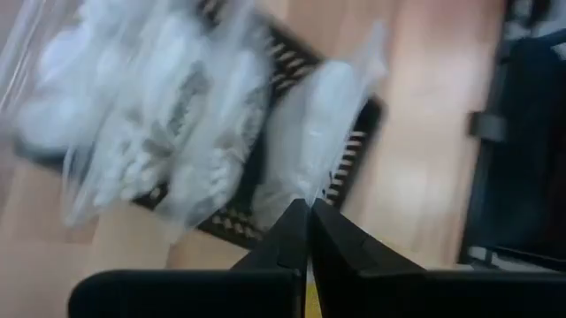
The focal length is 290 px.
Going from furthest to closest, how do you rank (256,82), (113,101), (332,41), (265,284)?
1. (332,41)
2. (256,82)
3. (113,101)
4. (265,284)

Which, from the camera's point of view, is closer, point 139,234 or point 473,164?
point 139,234

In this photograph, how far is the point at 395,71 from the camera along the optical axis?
25.9cm

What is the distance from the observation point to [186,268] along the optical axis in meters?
0.188

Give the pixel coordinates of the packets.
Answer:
[309,132]

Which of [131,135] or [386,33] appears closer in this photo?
[131,135]

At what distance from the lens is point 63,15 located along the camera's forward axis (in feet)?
0.518

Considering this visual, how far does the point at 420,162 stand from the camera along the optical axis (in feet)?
0.905

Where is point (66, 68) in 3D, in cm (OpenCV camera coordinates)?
(-10.8, -4.6, 14.0)

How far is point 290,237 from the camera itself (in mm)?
72

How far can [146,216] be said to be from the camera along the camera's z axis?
0.178m

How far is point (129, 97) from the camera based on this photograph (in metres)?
0.148

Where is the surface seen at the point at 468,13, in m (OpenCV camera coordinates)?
(0.192, -0.155, 0.296)

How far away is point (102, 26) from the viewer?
0.144 m

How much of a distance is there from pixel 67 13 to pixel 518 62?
0.415 meters

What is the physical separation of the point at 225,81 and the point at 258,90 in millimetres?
21

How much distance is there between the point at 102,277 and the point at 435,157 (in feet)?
0.999

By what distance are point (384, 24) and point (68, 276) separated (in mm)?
299
